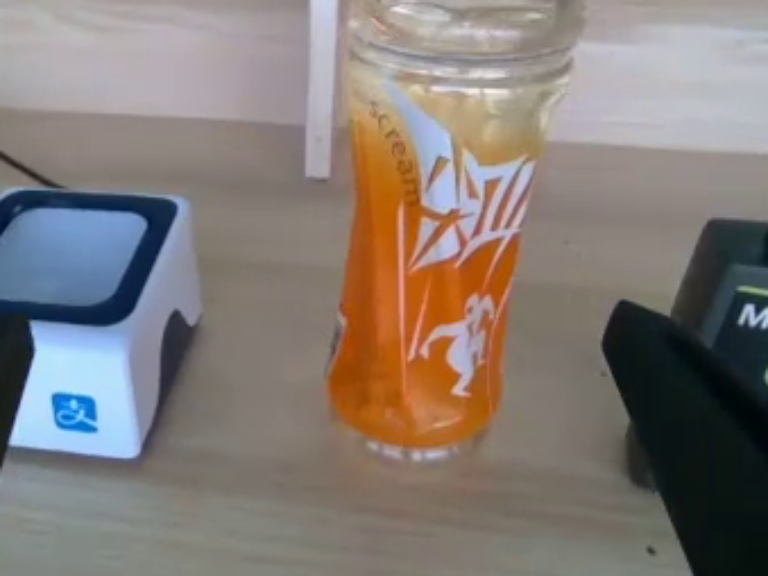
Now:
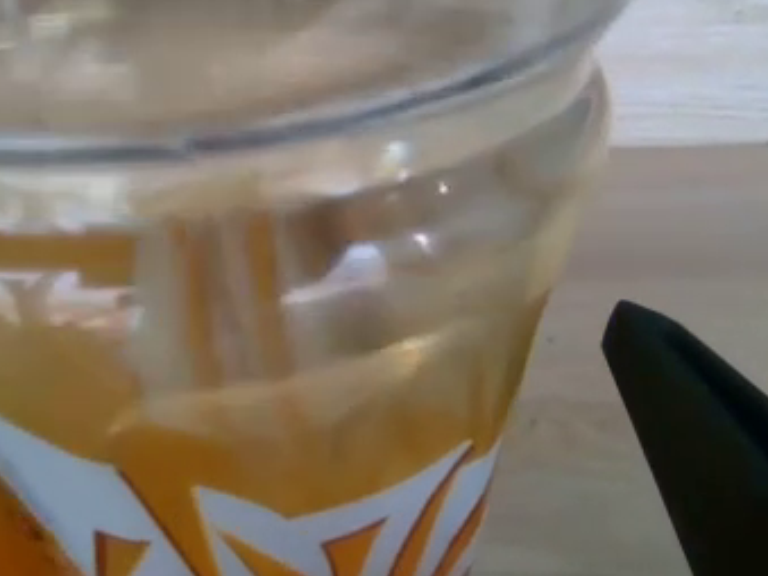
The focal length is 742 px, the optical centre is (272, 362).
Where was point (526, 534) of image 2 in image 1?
[548, 341]
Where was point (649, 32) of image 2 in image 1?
[678, 65]
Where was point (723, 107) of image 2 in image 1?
[730, 124]
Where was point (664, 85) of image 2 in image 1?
[687, 104]
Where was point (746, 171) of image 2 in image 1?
[739, 170]
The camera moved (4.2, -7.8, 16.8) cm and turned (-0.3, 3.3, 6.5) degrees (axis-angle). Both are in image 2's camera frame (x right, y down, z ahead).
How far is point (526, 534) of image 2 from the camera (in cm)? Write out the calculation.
Same point in image 1: (548, 341)
Lens distortion: small
With the camera's turn undone = (548, 341) rotated by (0.3, -3.3, -6.5) degrees = (496, 309)
Parallax in y = 309 − 534 = -225 px
Pixels from centre = 309 − 362 = -53 px
Depth = (focal length × move down − pixels from centre × move ahead) ÷ parallax = (742 × (-7.8) − (-53) × 16.8) ÷ (-225) = (-5787.6 − (-890.4)) ÷ (-225) = -4897.2 ÷ (-225) = 21.8 cm
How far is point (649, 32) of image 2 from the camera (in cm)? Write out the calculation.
Same point in image 1: (678, 65)
Lens distortion: small
With the camera's turn undone = (678, 65) rotated by (0.3, -3.3, -6.5) degrees = (590, 28)
Parallax in x = 590 − 649 = -59 px
Pixels from centre = 590 − 272 = 318 px
Depth = (focal length × move right − pixels from centre × move ahead) ÷ parallax = (742 × 4.2 − 318 × 16.8) ÷ (-59) = (3116.4 − 5342.4) ÷ (-59) = -2226 ÷ (-59) = 37.7 cm
